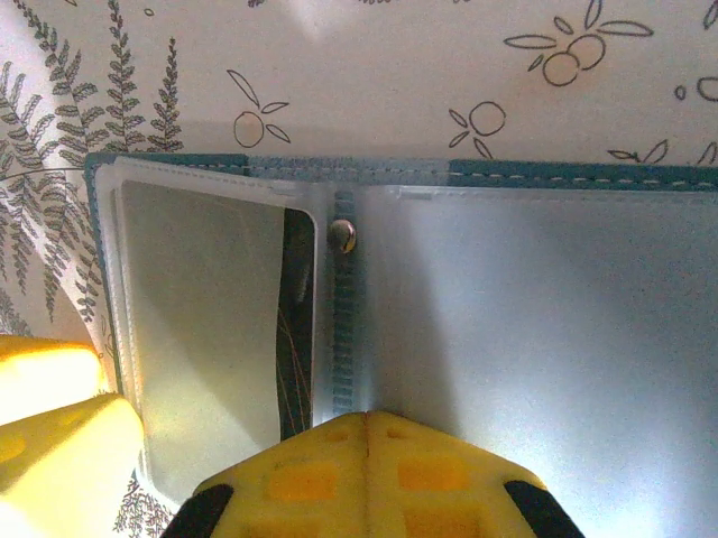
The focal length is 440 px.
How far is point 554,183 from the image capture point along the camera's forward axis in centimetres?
6.8

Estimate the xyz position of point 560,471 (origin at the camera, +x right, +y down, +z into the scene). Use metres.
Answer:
(0.035, 0.036, 0.078)

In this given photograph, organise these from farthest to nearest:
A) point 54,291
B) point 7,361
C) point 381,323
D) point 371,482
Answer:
point 54,291 > point 7,361 > point 381,323 > point 371,482

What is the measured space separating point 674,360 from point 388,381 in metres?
0.048

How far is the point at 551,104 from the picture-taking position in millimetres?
68

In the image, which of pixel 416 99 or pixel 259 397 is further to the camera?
pixel 259 397

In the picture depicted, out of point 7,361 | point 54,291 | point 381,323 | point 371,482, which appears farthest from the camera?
point 54,291

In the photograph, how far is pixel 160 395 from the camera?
124 millimetres

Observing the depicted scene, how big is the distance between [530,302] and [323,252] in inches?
1.53

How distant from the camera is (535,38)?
6.8 centimetres

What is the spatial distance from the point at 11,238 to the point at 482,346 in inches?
6.69

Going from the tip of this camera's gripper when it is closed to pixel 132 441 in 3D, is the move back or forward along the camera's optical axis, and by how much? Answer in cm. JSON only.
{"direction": "forward", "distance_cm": 1.9}

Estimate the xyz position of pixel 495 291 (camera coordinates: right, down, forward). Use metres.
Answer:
(0.022, 0.004, 0.074)

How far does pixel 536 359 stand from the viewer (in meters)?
0.074

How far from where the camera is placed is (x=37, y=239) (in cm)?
14.8

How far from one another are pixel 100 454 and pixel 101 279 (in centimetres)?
5.6

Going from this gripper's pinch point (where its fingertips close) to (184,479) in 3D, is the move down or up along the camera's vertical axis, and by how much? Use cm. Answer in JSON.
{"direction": "down", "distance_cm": 2.8}

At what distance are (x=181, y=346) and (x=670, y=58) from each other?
0.117m

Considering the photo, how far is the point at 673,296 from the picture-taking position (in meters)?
0.064

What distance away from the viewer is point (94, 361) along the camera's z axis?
0.470ft

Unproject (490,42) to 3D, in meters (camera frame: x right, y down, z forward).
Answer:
(0.021, -0.037, 0.071)

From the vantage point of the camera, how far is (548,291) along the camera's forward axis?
0.231ft

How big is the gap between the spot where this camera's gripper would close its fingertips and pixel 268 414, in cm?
2.5

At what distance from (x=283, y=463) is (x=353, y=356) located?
0.026 metres

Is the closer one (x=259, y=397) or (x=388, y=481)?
(x=388, y=481)

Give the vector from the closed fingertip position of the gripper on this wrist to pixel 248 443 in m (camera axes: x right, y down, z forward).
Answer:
(-0.030, 0.008, 0.016)

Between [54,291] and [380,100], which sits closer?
[380,100]
